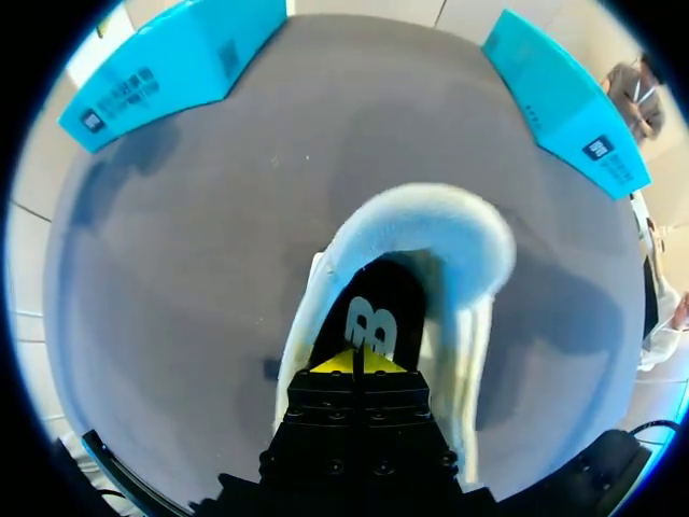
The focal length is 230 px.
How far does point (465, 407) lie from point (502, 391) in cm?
14.5

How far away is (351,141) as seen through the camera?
0.176m

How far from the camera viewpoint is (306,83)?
0.185 meters

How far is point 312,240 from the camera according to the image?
0.160 m

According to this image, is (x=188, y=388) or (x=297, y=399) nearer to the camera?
(x=297, y=399)

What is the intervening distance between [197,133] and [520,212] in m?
0.351

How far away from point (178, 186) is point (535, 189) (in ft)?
1.256

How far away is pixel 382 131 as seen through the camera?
0.596 ft

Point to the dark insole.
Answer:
[375, 298]

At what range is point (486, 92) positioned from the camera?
220 mm

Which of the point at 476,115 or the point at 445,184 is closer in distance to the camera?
the point at 445,184

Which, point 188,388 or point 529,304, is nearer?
point 188,388

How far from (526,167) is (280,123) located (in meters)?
0.280

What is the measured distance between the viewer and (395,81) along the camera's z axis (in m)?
0.198

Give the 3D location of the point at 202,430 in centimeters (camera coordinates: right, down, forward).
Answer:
(-14.0, 14.8, 12.5)

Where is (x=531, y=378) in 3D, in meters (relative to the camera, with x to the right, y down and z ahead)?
(0.179, 0.118, 0.163)

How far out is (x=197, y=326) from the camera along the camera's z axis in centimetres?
14.1

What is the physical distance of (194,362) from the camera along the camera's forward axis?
136 mm
